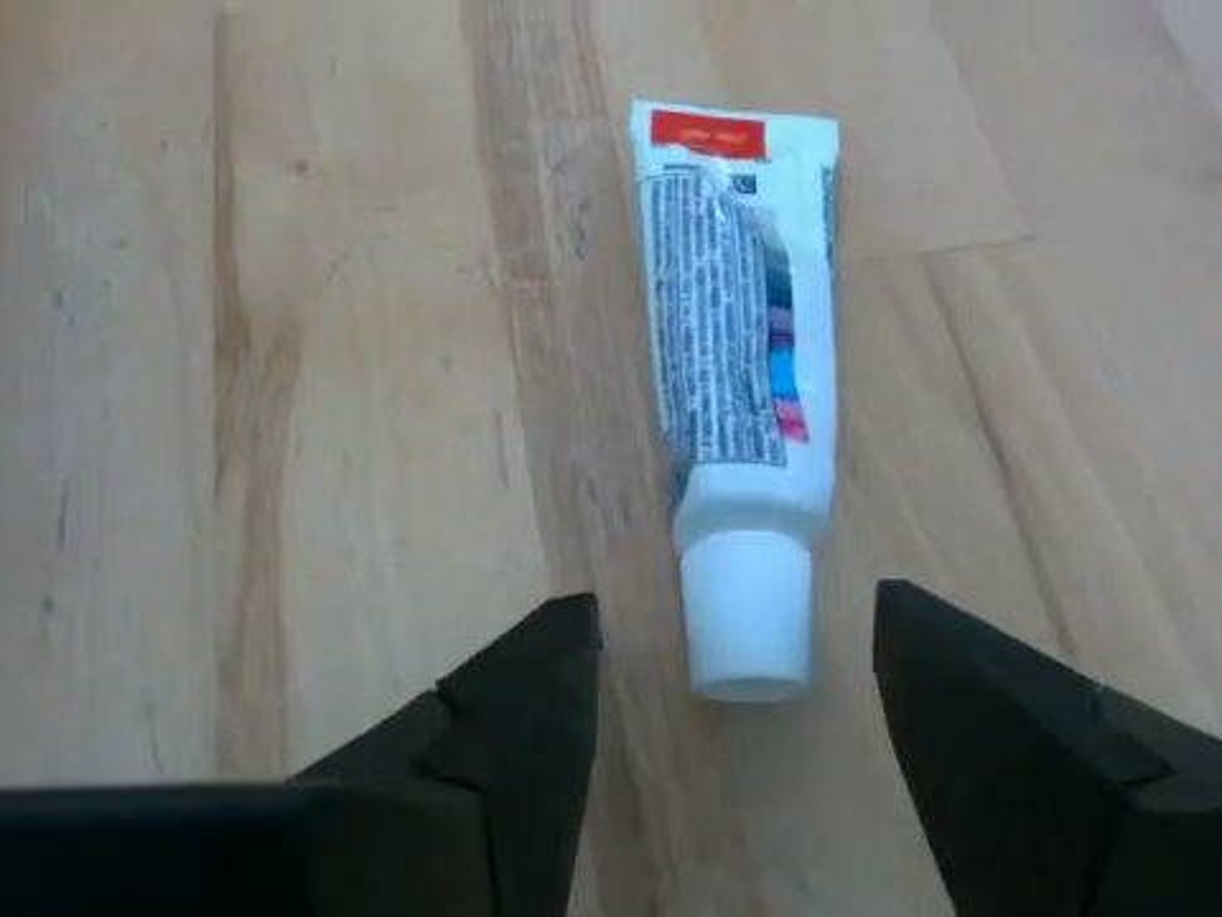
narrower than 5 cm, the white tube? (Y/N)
Y.

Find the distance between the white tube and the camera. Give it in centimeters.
13.8 cm.

